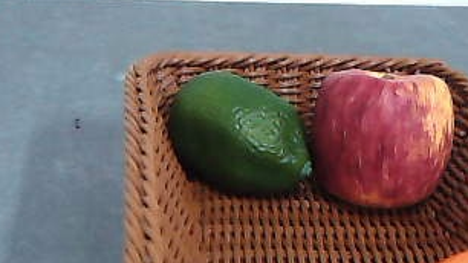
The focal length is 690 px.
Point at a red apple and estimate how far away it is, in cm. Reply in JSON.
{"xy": [384, 124], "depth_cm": 33.2}
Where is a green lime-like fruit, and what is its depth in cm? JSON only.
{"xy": [237, 135], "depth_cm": 35.0}
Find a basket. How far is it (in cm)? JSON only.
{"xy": [201, 246], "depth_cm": 33.5}
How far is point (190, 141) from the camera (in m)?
0.368
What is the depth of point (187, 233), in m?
0.317
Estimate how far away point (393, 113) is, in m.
0.331
